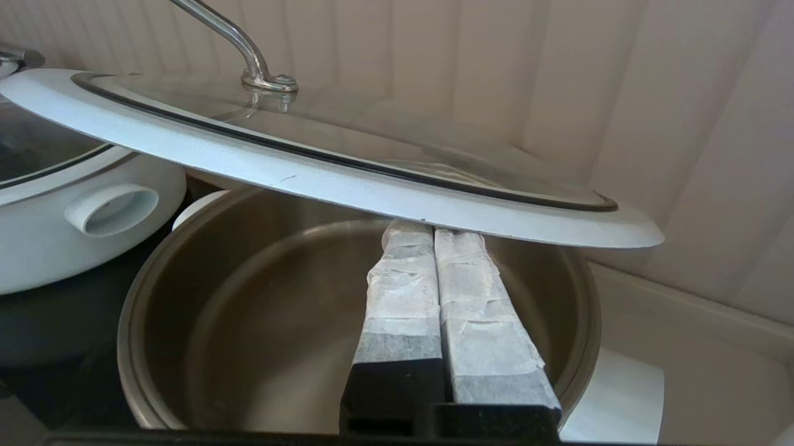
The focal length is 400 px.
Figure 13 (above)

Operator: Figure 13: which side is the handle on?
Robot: left
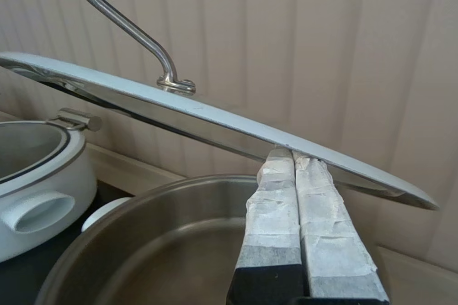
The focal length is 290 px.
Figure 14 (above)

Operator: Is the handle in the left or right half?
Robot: left
